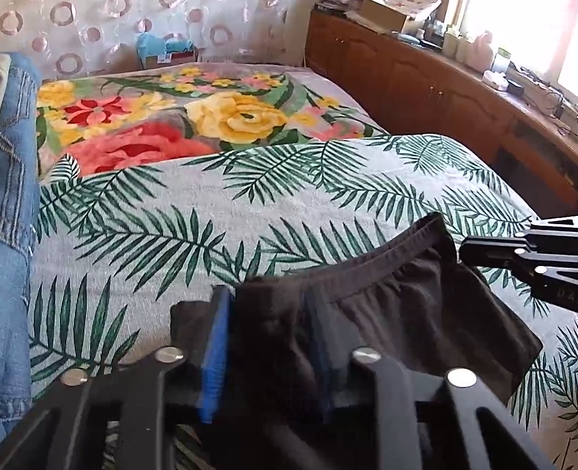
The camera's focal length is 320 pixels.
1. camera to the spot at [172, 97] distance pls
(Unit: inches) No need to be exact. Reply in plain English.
In camera coordinates, the spot at [172, 97] has a depth of 35 inches.
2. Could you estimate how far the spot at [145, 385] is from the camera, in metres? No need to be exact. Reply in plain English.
The z-distance from the camera to the spot at [145, 385] is 0.06 metres.
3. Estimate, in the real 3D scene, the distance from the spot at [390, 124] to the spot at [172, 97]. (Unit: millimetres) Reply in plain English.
The distance from the spot at [390, 124] to the spot at [172, 97] is 1133 millimetres.
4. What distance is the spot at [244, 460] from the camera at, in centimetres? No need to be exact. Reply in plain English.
Along the camera's viewing axis, the spot at [244, 460] is 12 centimetres out.
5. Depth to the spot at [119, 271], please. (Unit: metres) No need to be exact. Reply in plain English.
The range from the camera to the spot at [119, 271] is 0.18 metres.
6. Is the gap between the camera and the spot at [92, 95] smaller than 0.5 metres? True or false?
false
